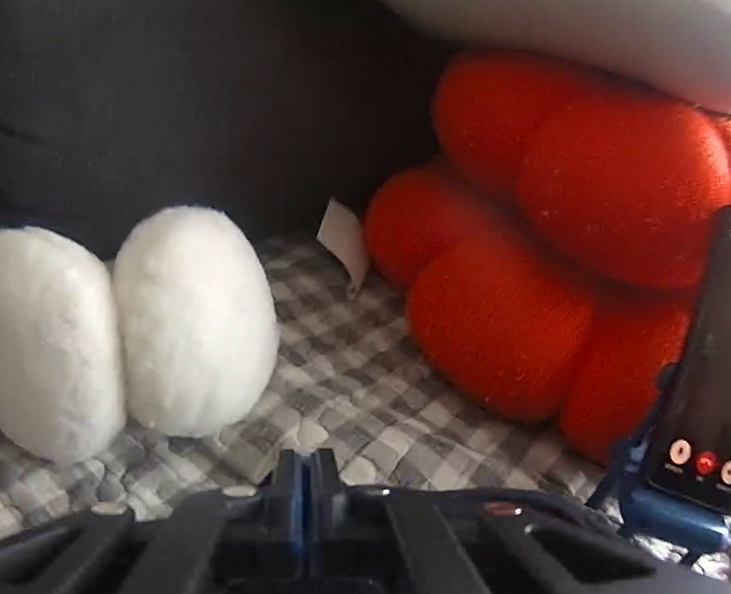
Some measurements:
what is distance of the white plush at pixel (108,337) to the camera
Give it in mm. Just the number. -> 226
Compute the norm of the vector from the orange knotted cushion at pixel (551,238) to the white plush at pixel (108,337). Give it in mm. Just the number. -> 263
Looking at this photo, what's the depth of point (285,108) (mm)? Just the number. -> 408
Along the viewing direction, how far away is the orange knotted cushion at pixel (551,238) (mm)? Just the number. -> 362
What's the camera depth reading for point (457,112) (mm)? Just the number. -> 394
